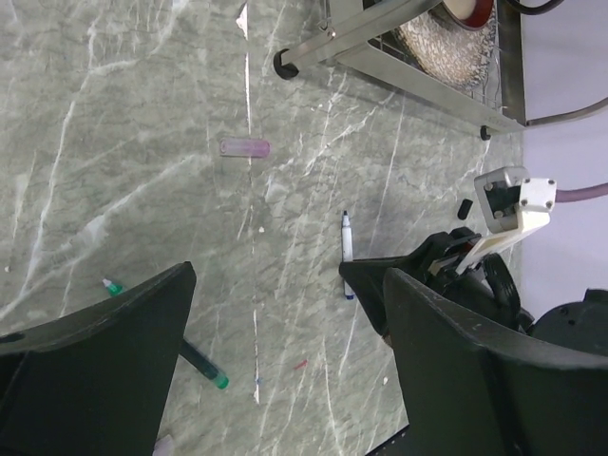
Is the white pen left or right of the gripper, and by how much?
0.048 m right

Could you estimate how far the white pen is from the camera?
0.366 m

